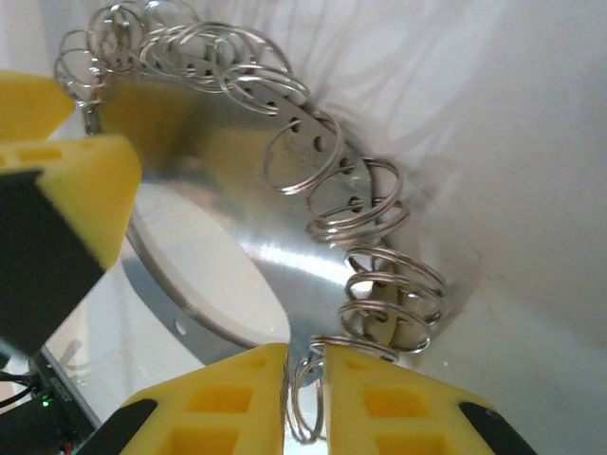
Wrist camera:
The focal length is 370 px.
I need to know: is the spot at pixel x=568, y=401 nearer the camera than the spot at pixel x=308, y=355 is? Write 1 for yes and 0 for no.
1
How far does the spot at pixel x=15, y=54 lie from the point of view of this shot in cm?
24.5 cm.
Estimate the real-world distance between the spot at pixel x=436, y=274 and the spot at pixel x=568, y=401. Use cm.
3.4 cm.
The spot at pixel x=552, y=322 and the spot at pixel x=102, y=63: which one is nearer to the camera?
The spot at pixel x=552, y=322.
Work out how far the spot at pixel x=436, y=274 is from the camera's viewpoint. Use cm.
8.3 cm.
